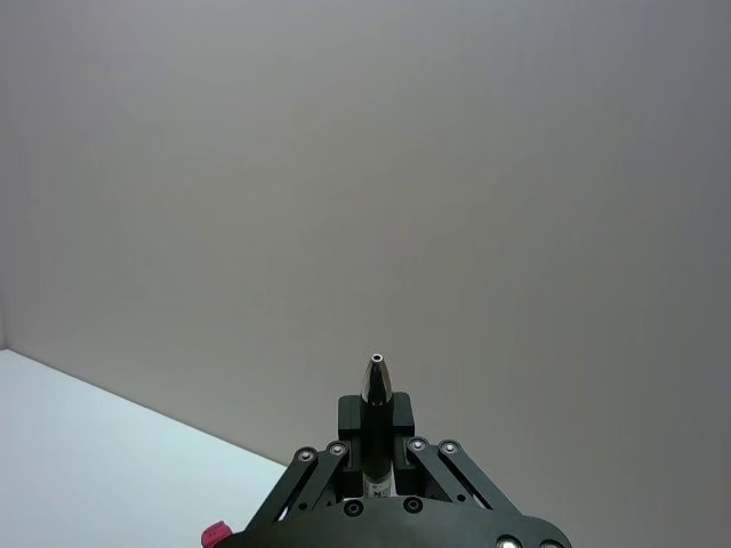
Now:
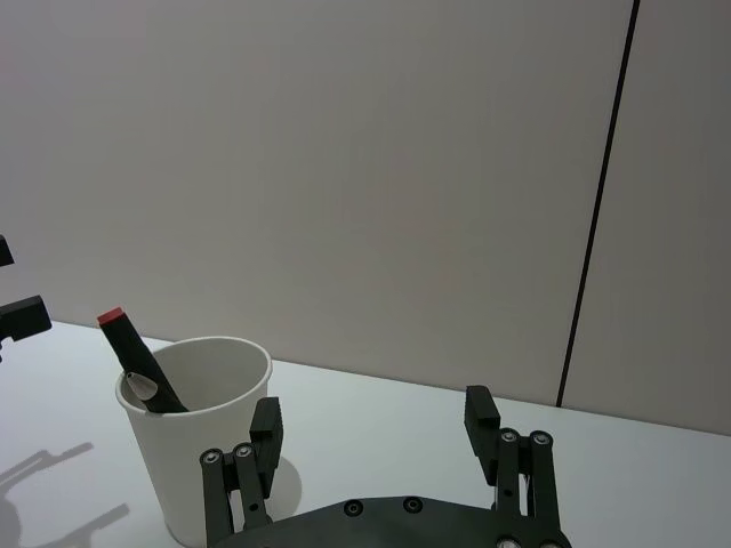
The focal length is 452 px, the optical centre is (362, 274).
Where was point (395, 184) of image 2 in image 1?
[548, 345]
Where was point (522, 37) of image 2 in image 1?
[729, 211]
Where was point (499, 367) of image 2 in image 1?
out of view
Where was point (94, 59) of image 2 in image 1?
[247, 180]
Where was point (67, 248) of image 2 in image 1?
[186, 346]
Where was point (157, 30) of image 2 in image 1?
[312, 160]
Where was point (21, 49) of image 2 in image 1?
[185, 165]
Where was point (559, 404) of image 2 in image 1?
out of view
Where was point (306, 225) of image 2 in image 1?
[437, 370]
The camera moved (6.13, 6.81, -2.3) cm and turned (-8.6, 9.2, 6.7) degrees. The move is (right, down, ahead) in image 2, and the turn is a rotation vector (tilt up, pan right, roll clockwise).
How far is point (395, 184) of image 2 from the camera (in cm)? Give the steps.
Match in image 1: (548, 345)
Lens distortion: small
With the camera's turn undone = (548, 345) rotated by (8.6, -9.2, -6.7) degrees = (469, 258)
Parallax in x = 469 - 395 = 74 px
Pixels from centre = 469 - 362 = 107 px
Depth = (focal length * move right - pixels from centre * move ahead) / parallax = (452 * 6.13 - 107 * (-2.3)) / 74 = (2770.76 - (-246.1)) / 74 = 3016.86 / 74 = 40.8 cm
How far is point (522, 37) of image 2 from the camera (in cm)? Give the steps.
Match in image 1: (729, 211)
Lens distortion: small
With the camera's turn undone = (729, 211) rotated by (8.6, -9.2, -6.7) degrees = (620, 114)
Parallax in x = 620 - 522 = 98 px
Pixels from centre = 620 - 362 = 258 px
Depth = (focal length * move right - pixels from centre * move ahead) / parallax = (452 * 6.13 - 258 * (-2.3)) / 98 = (2770.76 - (-593.4)) / 98 = 3364.16 / 98 = 34.3 cm
